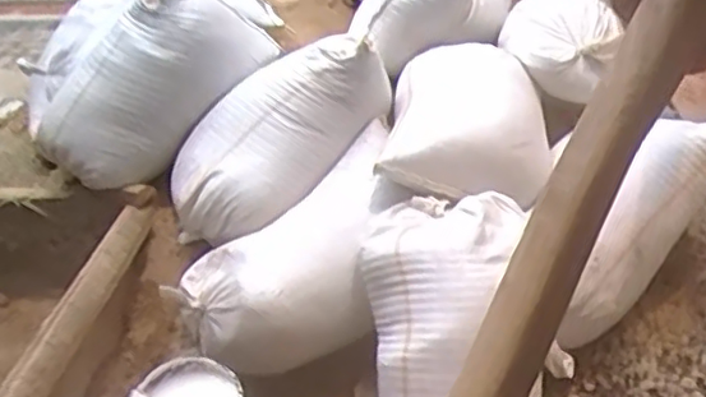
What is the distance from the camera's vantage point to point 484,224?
124.1 cm

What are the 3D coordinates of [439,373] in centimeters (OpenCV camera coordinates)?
(13.2, 26.6, 116.7)

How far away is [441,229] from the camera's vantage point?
129.6cm

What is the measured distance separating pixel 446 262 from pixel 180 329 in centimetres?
60.2

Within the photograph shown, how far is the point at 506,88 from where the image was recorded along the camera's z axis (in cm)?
152.9

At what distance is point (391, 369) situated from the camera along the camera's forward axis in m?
1.216

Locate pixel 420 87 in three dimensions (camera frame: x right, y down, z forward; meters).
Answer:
(0.137, -0.225, 1.568)

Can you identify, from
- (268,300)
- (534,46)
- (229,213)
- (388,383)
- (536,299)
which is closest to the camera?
(536,299)

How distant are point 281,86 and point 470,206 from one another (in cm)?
48.4

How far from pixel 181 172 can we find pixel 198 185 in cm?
4.2

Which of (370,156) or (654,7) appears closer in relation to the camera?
(654,7)

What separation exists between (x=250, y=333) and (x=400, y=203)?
355mm

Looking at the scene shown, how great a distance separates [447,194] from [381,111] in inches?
10.40

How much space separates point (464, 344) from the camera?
117.5cm

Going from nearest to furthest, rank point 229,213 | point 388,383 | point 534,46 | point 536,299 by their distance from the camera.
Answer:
point 536,299, point 388,383, point 229,213, point 534,46

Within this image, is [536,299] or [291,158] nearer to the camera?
[536,299]

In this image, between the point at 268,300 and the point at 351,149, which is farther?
the point at 351,149

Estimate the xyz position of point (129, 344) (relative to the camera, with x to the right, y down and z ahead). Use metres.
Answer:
(-0.439, 0.286, 1.511)

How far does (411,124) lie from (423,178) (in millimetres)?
139

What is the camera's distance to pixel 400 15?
1614mm

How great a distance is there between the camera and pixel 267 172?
1.504 metres

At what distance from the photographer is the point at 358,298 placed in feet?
4.775

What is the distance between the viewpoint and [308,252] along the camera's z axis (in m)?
1.390
